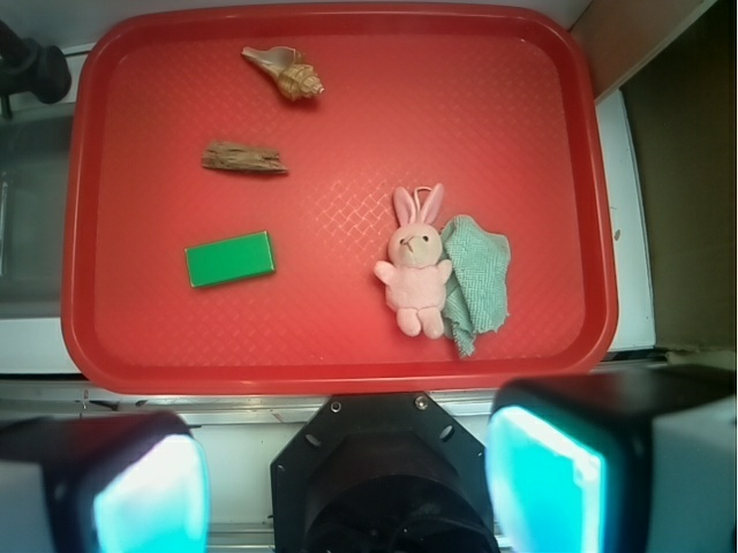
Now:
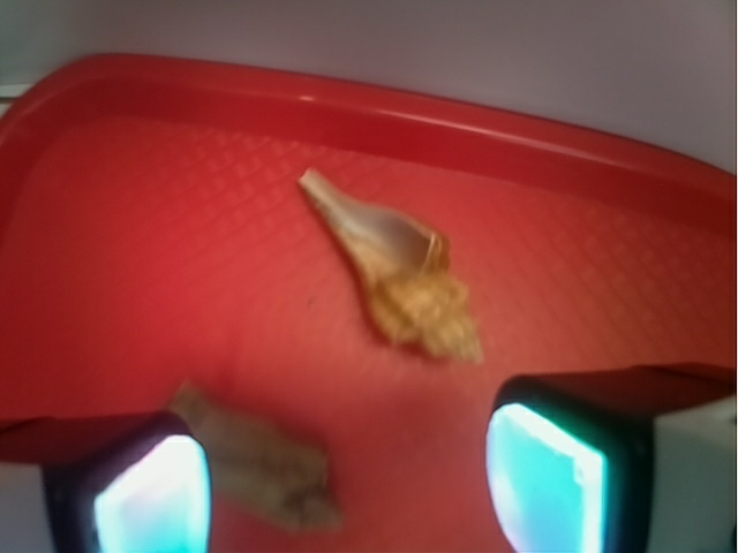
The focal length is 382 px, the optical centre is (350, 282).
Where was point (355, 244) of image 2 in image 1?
[269, 66]
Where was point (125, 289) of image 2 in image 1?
[175, 116]
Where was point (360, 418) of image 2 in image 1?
[289, 138]
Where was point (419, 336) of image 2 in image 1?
[298, 87]
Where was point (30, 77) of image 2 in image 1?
[92, 42]
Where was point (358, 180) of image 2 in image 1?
[266, 47]
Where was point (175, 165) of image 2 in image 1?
[183, 61]
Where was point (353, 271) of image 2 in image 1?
[273, 83]
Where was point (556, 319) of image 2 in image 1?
[364, 81]
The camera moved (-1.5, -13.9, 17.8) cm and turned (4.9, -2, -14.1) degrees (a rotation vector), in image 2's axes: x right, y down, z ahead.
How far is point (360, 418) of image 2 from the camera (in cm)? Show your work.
Same point in image 1: (289, 138)
Lens distortion: small
Without the rotation = (289, 138) rotated by (-4.9, 2, 14.1) degrees = (336, 166)
Shift in y = 166 - 418 = -252 px
Pixels from centre = 166 - 282 = -116 px
Depth = (focal length * move down - pixels from centre * move ahead) / shift = (382 * (-13.9) - (-116) * 17.8) / (-252) = (-5309.8 - (-2064.8)) / (-252) = -3245 / (-252) = 12.9 cm
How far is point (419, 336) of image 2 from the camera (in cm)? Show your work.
Same point in image 1: (298, 87)
Lens distortion: small
Without the rotation = (298, 87) rotated by (-4.9, 2, 14.1) degrees = (356, 122)
Shift in y = 122 - 336 = -214 px
Pixels from centre = 122 - 282 = -160 px
Depth = (focal length * move down - pixels from centre * move ahead) / shift = (382 * (-13.9) - (-160) * 17.8) / (-214) = (-5309.8 - (-2848)) / (-214) = -2461.8 / (-214) = 11.5 cm
